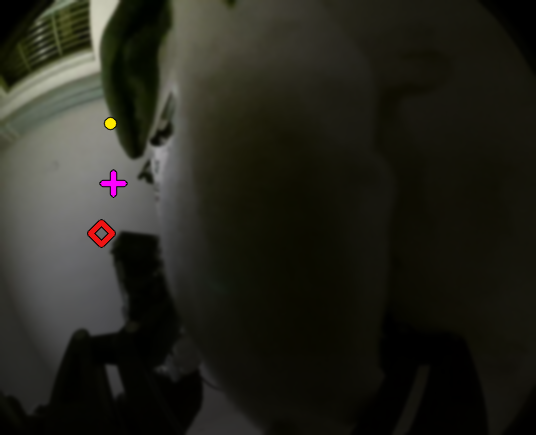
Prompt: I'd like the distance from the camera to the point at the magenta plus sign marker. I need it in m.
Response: 1.48

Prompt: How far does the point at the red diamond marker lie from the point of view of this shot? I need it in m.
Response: 1.45

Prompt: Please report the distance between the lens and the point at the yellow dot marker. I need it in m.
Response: 1.29

